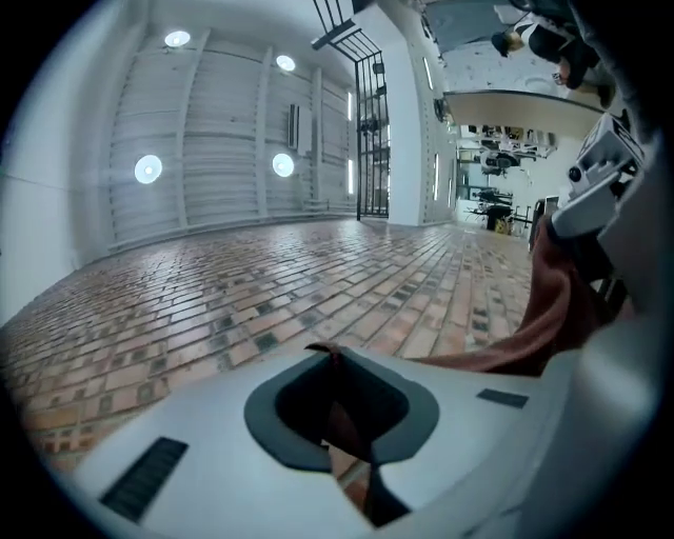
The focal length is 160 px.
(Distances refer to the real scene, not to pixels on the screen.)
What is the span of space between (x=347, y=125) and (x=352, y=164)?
158.2cm

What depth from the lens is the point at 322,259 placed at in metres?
0.828

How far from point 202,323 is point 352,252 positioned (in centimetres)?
81.4

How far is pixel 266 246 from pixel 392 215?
2.738 meters

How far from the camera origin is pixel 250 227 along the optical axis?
103.46 inches

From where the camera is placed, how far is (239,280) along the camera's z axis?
0.581 metres

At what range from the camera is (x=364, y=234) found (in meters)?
1.688

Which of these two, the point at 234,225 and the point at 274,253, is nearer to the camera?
the point at 274,253

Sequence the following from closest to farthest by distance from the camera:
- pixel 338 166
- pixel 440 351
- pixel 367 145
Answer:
pixel 440 351, pixel 367 145, pixel 338 166

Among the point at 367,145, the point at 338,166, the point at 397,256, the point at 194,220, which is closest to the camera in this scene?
the point at 397,256

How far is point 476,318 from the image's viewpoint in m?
0.340

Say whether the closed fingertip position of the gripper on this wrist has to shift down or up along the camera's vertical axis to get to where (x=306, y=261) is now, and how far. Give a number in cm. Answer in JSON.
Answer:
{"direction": "up", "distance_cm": 7.6}

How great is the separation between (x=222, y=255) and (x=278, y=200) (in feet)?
11.992

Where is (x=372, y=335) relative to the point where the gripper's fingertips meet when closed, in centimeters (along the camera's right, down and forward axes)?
(7.2, 9.7, 21.4)

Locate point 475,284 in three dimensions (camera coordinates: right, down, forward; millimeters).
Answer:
(572, 77, 523)

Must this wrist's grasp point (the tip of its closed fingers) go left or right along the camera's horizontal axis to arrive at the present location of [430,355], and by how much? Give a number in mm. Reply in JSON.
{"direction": "right", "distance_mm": 176}

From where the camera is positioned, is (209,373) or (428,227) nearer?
(209,373)

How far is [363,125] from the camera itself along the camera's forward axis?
309.9 centimetres

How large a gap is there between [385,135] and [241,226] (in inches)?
150.89

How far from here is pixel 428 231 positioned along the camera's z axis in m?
2.207

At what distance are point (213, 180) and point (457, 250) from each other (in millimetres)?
4471

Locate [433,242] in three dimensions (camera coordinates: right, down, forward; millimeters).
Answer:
(906, -216, 1327)

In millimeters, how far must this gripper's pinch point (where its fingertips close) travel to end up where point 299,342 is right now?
235

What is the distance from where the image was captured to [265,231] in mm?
2046

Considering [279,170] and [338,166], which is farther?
[338,166]

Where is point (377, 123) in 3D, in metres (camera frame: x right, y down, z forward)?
(1.000, -3.377, 2.951)

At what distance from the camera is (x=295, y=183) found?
14.040 ft
